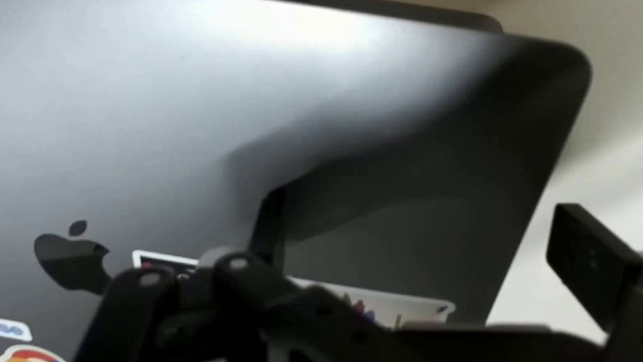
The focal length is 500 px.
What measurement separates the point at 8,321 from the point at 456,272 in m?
0.173

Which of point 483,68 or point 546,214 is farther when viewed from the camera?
point 546,214

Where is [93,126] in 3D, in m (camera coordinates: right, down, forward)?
(-0.071, -0.017, 0.154)

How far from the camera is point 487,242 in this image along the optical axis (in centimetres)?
16.3

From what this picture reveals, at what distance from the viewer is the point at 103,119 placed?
0.153 metres

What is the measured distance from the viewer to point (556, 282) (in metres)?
0.228

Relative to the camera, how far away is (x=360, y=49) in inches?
5.38

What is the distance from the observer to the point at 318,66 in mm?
140

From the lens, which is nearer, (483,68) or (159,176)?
(483,68)

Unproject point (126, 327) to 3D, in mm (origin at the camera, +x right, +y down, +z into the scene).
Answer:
(-36, 27, 94)

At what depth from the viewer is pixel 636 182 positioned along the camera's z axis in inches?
8.60

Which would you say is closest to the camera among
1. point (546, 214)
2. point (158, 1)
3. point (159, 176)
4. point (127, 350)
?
point (127, 350)

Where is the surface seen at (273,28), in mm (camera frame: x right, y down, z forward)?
(-13, -42, 136)

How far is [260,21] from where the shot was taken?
13.6cm

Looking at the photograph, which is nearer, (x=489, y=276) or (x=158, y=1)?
(x=158, y=1)

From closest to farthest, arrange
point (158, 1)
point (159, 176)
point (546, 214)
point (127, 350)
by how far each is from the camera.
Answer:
point (127, 350)
point (158, 1)
point (159, 176)
point (546, 214)

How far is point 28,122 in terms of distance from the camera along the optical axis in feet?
0.510

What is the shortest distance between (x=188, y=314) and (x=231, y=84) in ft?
0.218

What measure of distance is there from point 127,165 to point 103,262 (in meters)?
0.042

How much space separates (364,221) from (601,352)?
0.088 m

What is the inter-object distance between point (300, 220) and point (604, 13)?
16.0 centimetres

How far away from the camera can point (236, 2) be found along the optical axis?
0.134 meters

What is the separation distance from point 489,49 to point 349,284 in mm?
90
